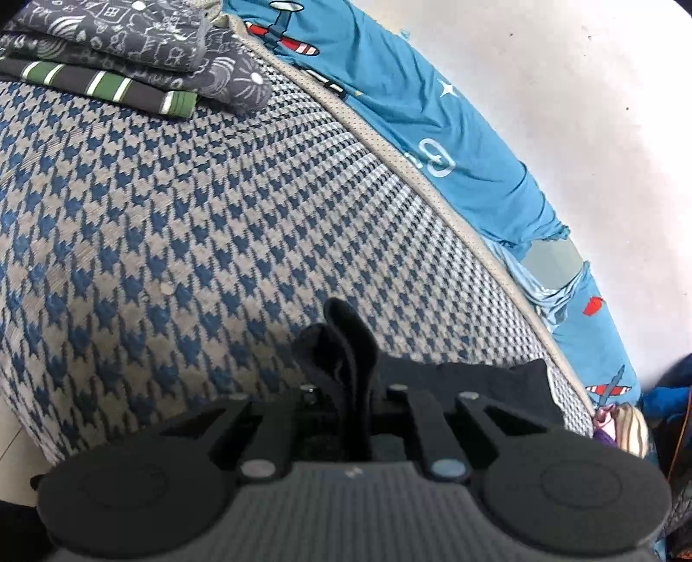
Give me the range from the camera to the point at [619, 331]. about 673 mm
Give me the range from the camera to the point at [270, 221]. about 263 mm
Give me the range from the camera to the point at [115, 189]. about 167 mm
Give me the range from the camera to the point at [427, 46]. about 478 mm
